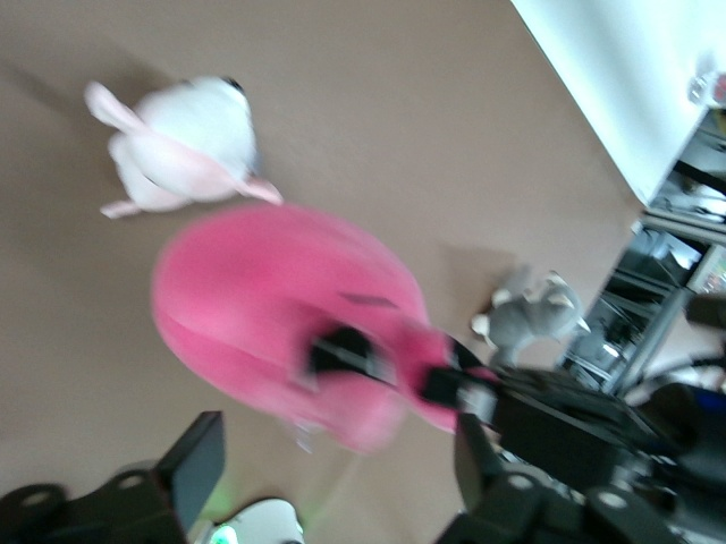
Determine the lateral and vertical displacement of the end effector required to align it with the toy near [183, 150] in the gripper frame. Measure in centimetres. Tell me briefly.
Shift 13.9 centimetres left and 14.8 centimetres up.

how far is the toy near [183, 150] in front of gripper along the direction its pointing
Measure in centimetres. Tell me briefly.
20.4 centimetres or so.

